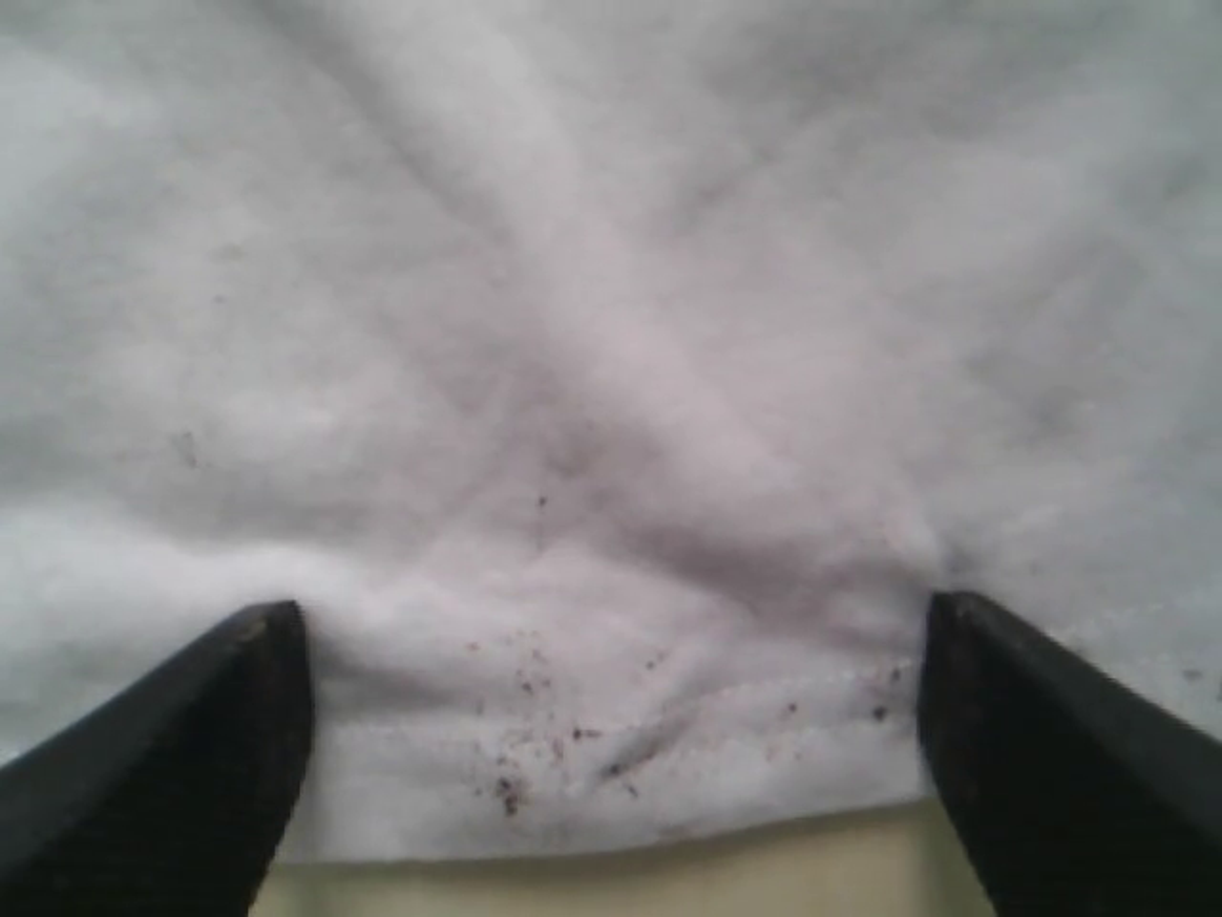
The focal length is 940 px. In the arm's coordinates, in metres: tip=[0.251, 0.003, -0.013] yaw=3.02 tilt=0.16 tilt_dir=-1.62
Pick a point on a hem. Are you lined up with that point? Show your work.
Hem: pixel (575, 767)
Where the gripper would land: (620, 666)
Error right in the image ≈ -0.005 m
Error up in the image ≈ -0.013 m
Image right, in the arm's axes = (cos(yaw), sin(yaw)) = (cos(3.02), sin(3.02)) = (-0.993, 0.121)
Image up, in the arm's axes = (-sin(yaw), cos(yaw)) = (-0.121, -0.993)
Move = error right × image right + error up × image up = -0.005 × (-0.993, 0.121) + (-0.013) × (-0.121, -0.993) = (0.007, 0.012) m
Target = tip + move = (0.251, 0.003) + (0.007, 0.012) = (0.258, 0.015) m
Length of the move = √(0.007² + 0.012²) = 0.014 m
Lined up (within 0.02 m)? 0.014 < 0.02, so yes
